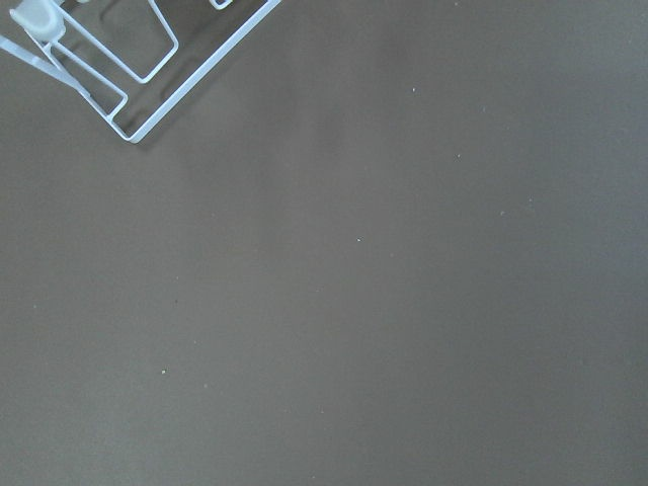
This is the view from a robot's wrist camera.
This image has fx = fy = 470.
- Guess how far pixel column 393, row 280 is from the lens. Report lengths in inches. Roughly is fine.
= 16
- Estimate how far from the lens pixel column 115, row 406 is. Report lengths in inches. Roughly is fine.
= 16
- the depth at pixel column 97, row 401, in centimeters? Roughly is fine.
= 41
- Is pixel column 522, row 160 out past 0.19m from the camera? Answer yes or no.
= yes
